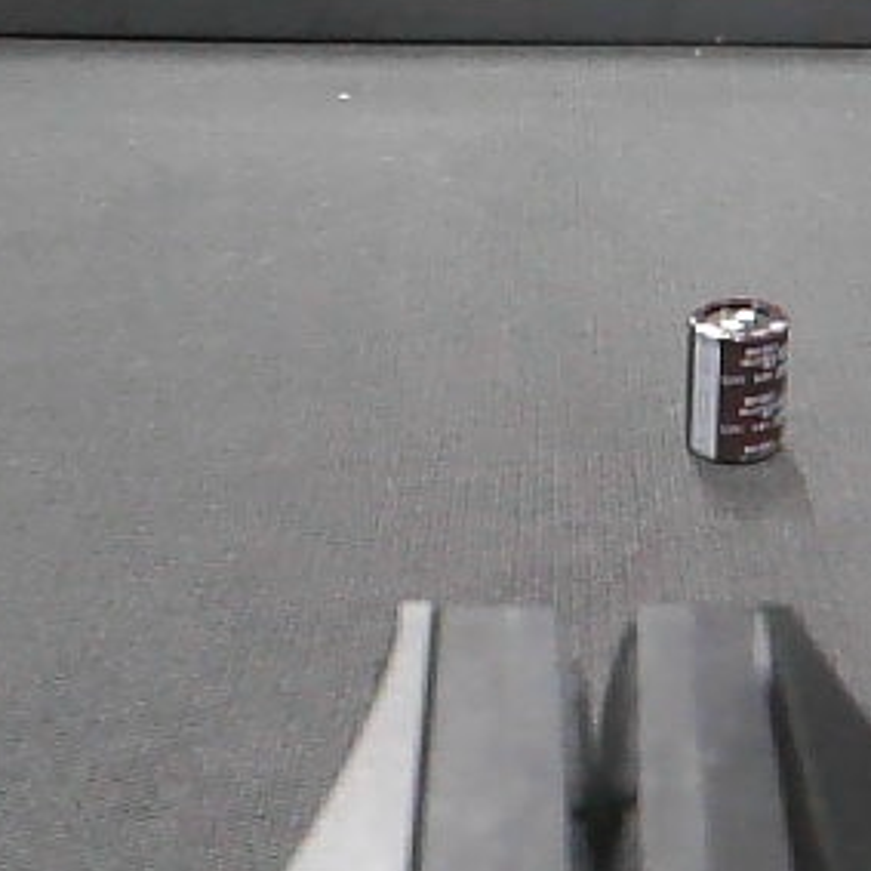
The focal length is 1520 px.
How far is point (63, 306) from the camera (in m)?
0.557
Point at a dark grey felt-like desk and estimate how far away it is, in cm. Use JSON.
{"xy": [44, 417], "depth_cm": 48.2}
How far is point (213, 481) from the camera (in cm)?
44.9
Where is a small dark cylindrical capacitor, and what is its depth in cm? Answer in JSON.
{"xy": [740, 383], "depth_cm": 44.3}
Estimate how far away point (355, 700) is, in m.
0.370
